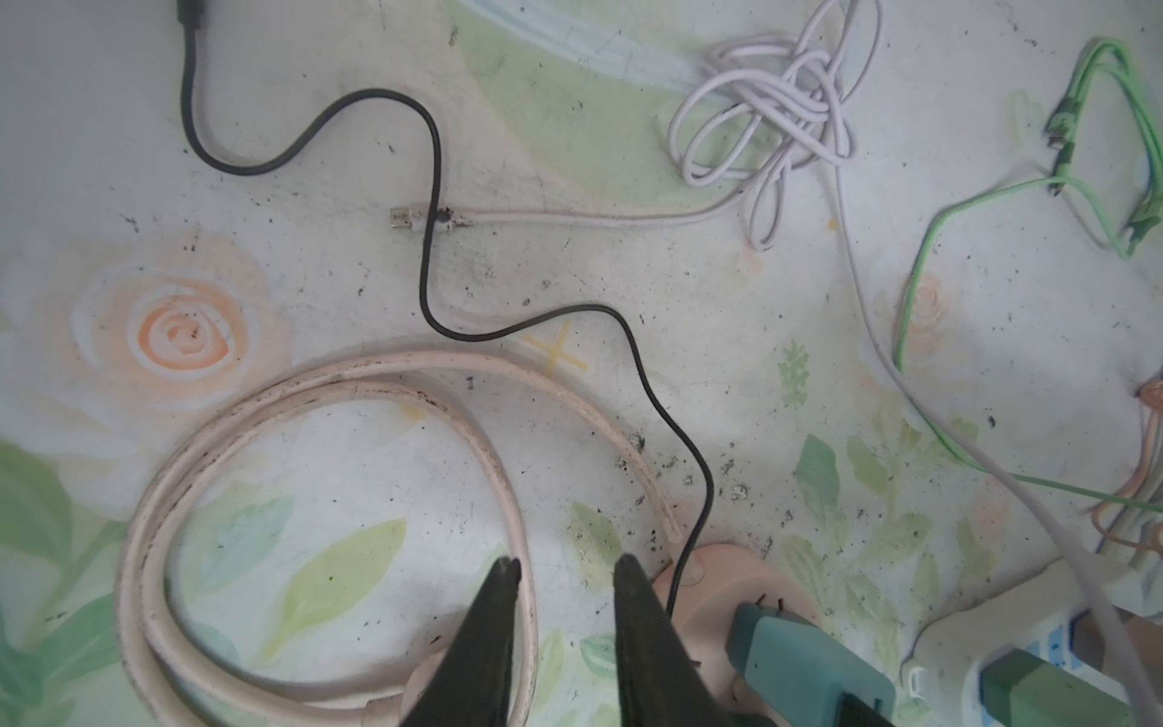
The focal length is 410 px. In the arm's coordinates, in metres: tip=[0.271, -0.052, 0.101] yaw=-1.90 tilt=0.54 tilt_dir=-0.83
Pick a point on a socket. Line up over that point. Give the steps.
Socket: pixel (710, 585)
Going straight down, the gripper lands at: (505, 475)
Gap right in the picture ≈ 0.092 m
Gap up in the picture ≈ -0.051 m
Picture right, in the arm's axes = (cos(yaw), sin(yaw)) = (cos(-1.90), sin(-1.90)) = (-0.323, -0.946)
Picture up, in the arm's axes = (-sin(yaw), cos(yaw)) = (0.946, -0.323)
Move = gap right × picture right + gap up × picture up = 0.092 × (-0.323, -0.946) + (-0.051) × (0.946, -0.323) = (-0.078, -0.071) m
Goal = tip + move = (0.271, -0.052) + (-0.078, -0.071) = (0.193, -0.123) m
Distance to move = √((-0.078)² + (-0.071)²) = 0.105 m
Lined up before the move (within 0.02 m)? 0.105 ≥ 0.02, so no
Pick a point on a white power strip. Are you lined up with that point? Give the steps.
White power strip: pixel (1007, 629)
Going straight down, the gripper lands at: (505, 475)
Gap right in the picture ≈ 0.316 m
Gap up in the picture ≈ -0.113 m
Picture right, in the arm's axes = (cos(yaw), sin(yaw)) = (cos(-1.90), sin(-1.90)) = (-0.323, -0.946)
Picture up, in the arm's axes = (-sin(yaw), cos(yaw)) = (0.946, -0.323)
Move = gap right × picture right + gap up × picture up = 0.316 × (-0.323, -0.946) + (-0.113) × (0.946, -0.323) = (-0.209, -0.262) m
Goal = tip + move = (0.271, -0.052) + (-0.209, -0.262) = (0.062, -0.314) m
Distance to move = √((-0.209)² + (-0.262)²) = 0.335 m
Lined up (within 0.02 m)? 0.335 ≥ 0.02, so no
